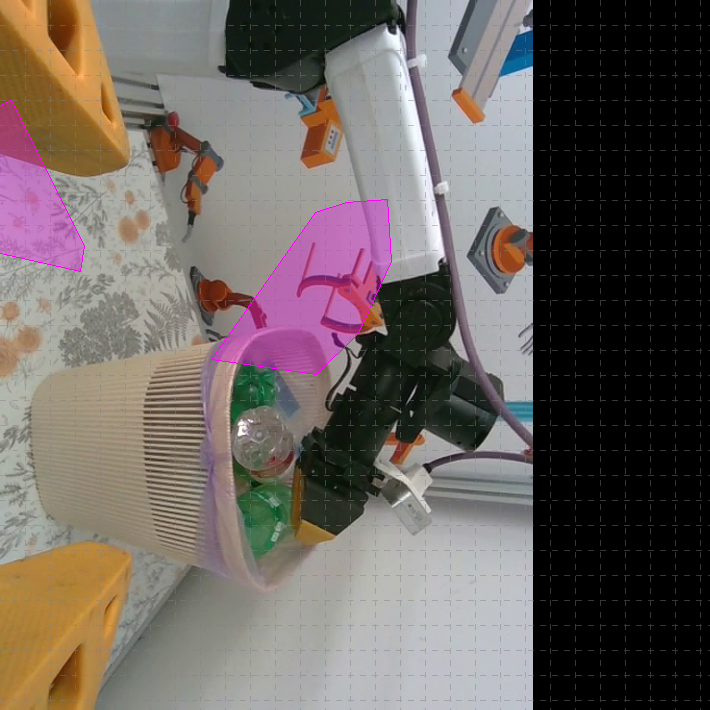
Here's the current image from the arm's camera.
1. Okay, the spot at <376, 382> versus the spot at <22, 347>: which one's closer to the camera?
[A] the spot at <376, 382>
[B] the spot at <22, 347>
A
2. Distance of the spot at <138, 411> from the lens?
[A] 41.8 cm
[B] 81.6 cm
A
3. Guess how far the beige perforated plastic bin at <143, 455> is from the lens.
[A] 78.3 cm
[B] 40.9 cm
B
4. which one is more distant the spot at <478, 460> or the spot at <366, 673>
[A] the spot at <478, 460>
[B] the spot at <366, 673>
A
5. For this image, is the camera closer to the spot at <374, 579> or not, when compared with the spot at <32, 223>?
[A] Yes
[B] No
B
